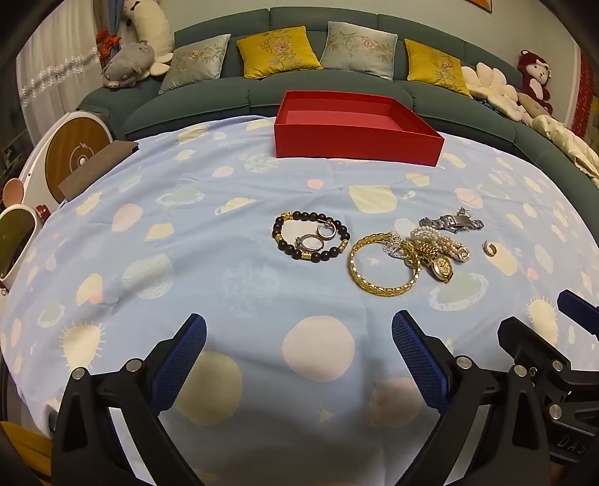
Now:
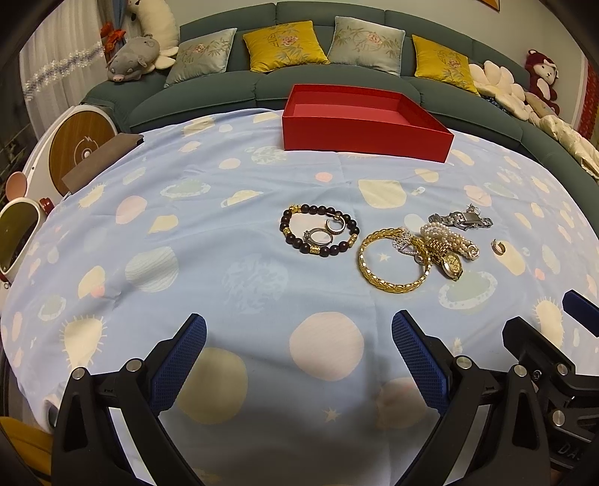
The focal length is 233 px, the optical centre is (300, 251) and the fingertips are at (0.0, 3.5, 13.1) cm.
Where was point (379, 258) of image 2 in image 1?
[369, 263]
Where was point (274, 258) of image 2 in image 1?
[267, 264]
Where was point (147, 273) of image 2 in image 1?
[143, 280]
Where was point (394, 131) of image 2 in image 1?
[385, 137]
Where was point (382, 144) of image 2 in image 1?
[374, 149]
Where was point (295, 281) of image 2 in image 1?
[288, 286]
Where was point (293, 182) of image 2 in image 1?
[285, 189]
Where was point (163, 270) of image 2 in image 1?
[159, 277]
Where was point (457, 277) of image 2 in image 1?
[447, 279]
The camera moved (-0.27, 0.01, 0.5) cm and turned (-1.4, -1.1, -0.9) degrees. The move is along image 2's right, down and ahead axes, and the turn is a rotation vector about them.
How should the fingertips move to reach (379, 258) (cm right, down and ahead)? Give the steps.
Same point in image 1: (369, 263)
Lens distortion: small
Corrected for the turn = (369, 263) rotated by (1.4, 1.1, 0.9) degrees = (374, 258)
Disparity in x = 374 - 379 = -5 px, too small to triangulate
Estimated depth ≈ 17.5 cm
Right of the camera ≈ 6.1 cm
Down from the camera ≈ 0.6 cm
Offset = (right, down, depth) - fingertips = (6.1, 0.6, 17.5) - (0.0, 3.5, 13.1) = (6.1, -2.9, 4.4) cm
Between the fingers? no
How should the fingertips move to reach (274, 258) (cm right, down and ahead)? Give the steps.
Same point in image 1: (267, 264)
Lens distortion: small
Corrected for the turn = (267, 264) rotated by (1.4, 1.1, 0.9) degrees = (271, 258)
Disparity in x = 271 - 274 = -3 px, too small to triangulate
Estimated depth ≈ 17.8 cm
Right of the camera = (x - centre x) * depth / focal length = (274 - 300) * 17.8 / 233 = -2.0 cm
Down from the camera = (y - centre y) * depth / focal length = (258 - 251) * 17.8 / 233 = 0.5 cm
Offset = (right, down, depth) - fingertips = (-2.0, 0.5, 17.8) - (0.0, 3.5, 13.1) = (-2.0, -3.0, 4.7) cm
Between the fingers? no
